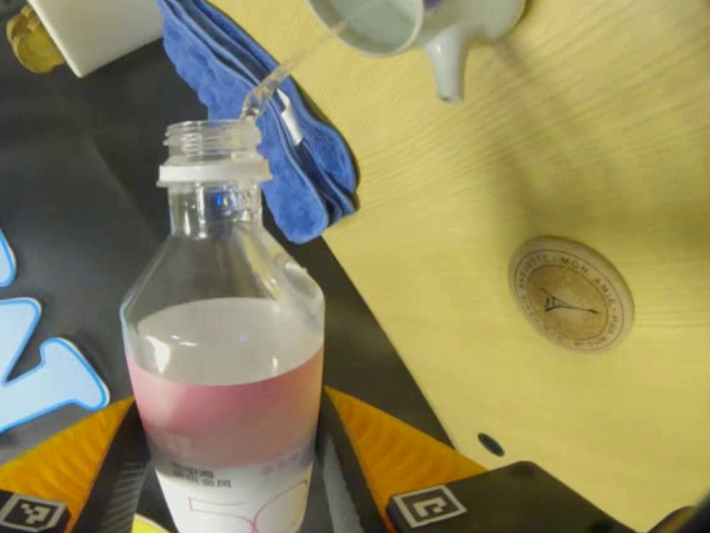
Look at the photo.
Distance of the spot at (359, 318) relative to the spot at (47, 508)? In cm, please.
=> 52.6
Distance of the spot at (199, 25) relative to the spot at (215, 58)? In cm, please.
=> 5.0
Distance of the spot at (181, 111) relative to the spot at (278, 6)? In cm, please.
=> 26.6
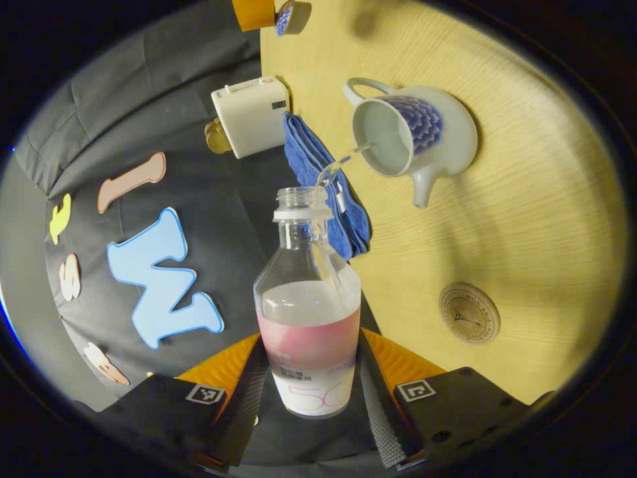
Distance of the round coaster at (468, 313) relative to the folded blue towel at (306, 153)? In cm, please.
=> 41.4
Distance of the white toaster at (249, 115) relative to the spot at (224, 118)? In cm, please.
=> 5.6
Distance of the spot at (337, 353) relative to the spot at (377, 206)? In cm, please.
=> 26.7
